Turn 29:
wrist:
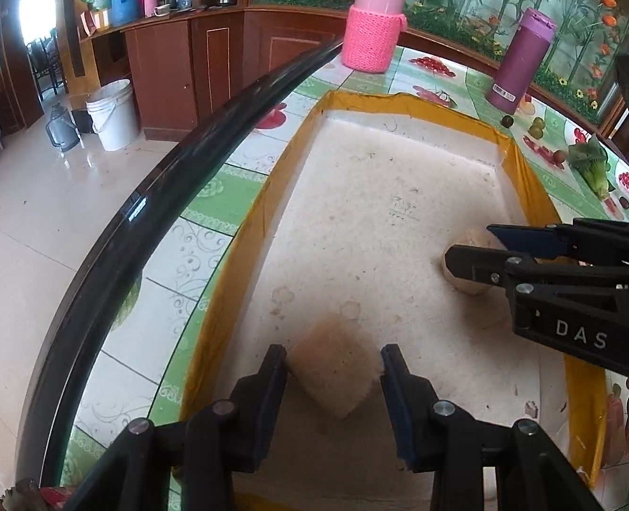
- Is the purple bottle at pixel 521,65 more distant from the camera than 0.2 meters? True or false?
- true
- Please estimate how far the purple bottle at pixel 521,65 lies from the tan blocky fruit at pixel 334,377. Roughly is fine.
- I'd say 0.54 meters.
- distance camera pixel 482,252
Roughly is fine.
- Maybe 0.13 meters.
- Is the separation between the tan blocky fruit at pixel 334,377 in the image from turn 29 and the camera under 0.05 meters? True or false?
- false
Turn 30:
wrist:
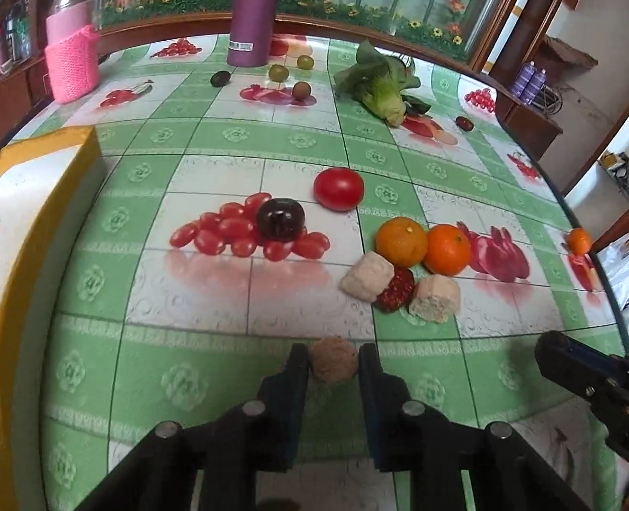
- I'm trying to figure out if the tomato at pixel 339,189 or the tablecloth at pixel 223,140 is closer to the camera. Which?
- Should be the tomato.
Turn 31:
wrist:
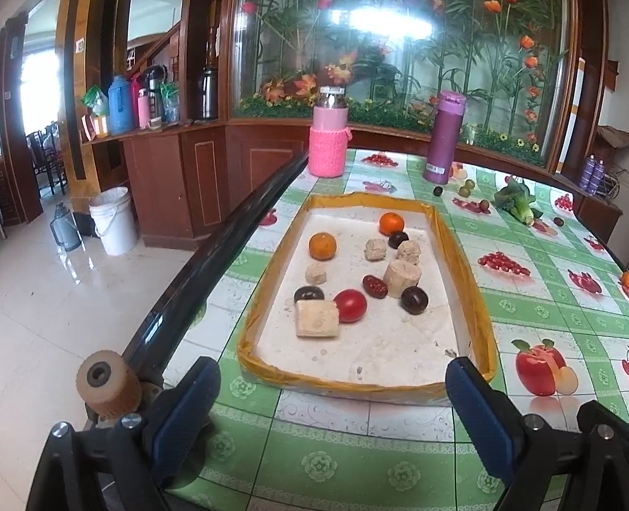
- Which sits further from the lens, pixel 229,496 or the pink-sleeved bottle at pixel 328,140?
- The pink-sleeved bottle at pixel 328,140.
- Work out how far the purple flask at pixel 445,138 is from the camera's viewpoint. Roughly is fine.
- It's 0.56 meters away.
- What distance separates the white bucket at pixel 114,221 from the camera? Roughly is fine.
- The camera is 1.48 meters from the white bucket at pixel 114,221.
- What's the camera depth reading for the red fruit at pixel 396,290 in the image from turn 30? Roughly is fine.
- I'd say 0.15 meters.
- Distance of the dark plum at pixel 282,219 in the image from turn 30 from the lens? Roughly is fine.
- Its depth is about 0.16 meters.
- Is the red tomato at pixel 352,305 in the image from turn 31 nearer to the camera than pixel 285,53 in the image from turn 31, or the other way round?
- The red tomato at pixel 352,305 in the image from turn 31, I think.
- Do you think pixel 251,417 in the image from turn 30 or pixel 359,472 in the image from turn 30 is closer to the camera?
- The closer one is pixel 251,417 in the image from turn 30.
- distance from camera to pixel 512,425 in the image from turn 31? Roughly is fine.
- The camera is 0.06 meters from pixel 512,425 in the image from turn 31.
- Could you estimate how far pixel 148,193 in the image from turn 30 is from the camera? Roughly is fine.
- Roughly 0.18 meters from the viewpoint.
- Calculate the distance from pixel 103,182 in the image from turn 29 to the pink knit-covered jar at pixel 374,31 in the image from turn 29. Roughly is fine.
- approx 1.53 meters
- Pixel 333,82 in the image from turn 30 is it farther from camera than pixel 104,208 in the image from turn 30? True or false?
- true
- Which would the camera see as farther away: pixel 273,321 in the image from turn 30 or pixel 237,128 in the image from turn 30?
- Pixel 237,128 in the image from turn 30 is the more distant one.
